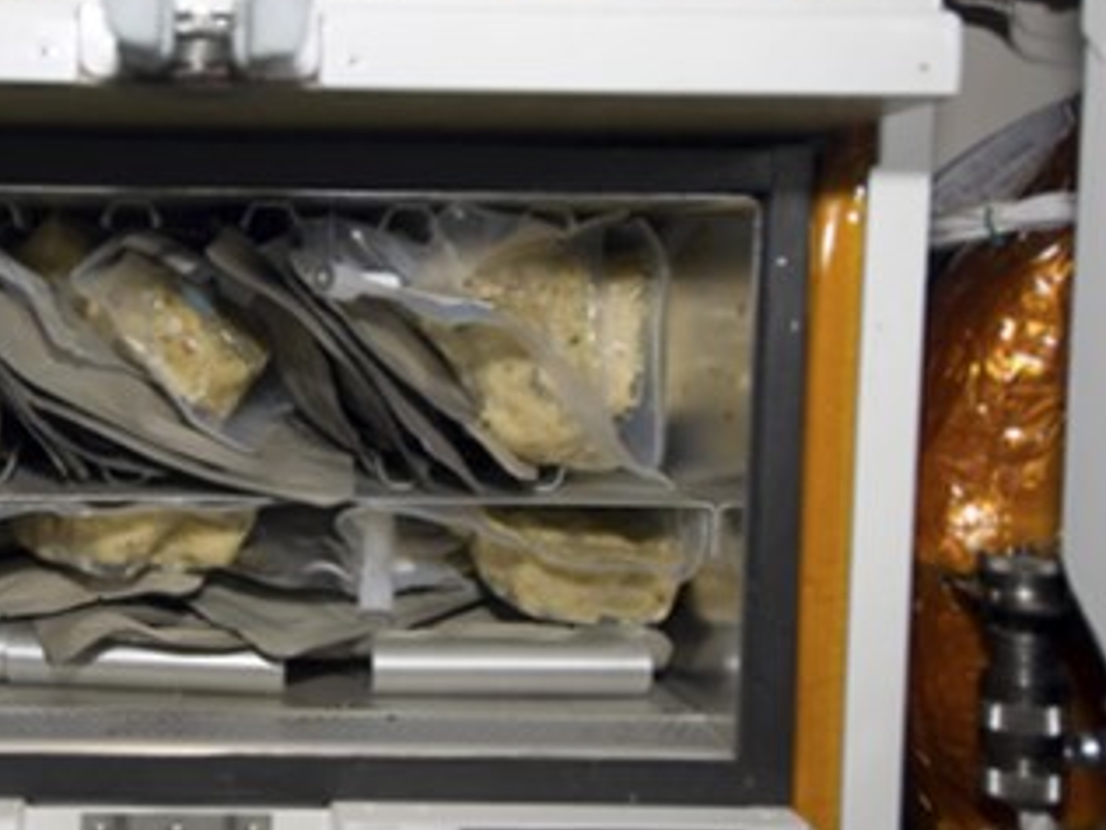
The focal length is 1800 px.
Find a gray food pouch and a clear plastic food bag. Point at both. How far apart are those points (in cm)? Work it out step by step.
Gray food pouch: pixel (138, 397), depth: about 67.8 cm
Clear plastic food bag: pixel (519, 327), depth: about 65.5 cm
Offset in the image plane: about 14.3 cm
Depth offset = 67.8 - 65.5 = 2.3 cm
Straight-line distance = sqrt(offset in the image plane^2 + depth offset^2) = sqrt(14.3^2 + 2.3^2) = 14.5 cm
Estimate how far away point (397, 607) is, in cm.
71.0
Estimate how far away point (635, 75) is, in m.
0.569
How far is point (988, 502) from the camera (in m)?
0.655
